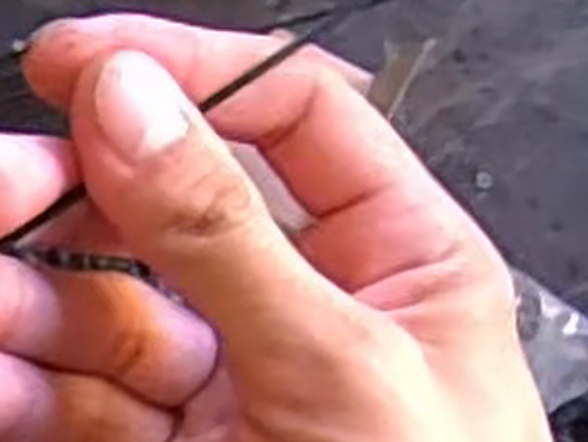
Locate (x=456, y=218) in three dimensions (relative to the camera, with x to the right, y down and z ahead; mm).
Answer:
(28, -1, 269)

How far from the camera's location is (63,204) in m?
0.24

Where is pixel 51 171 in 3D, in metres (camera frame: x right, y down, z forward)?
(-0.040, -0.008, 0.240)

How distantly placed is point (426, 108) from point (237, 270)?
542 mm

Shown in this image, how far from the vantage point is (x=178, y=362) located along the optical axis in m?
0.27

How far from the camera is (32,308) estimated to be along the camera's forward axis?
24.5 centimetres

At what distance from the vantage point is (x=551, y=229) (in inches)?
30.54

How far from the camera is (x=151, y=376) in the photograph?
0.27 m

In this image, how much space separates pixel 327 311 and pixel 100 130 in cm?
4.7

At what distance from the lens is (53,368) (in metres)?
0.25

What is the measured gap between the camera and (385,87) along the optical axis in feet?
2.57

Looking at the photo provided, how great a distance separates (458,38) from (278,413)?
1.943 feet

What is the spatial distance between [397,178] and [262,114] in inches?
1.05

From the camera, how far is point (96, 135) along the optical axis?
0.785 feet

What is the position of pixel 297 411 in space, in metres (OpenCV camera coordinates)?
(0.000, 0.029, 0.231)

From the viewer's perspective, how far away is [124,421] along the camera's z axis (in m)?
0.26

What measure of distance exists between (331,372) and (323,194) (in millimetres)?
47
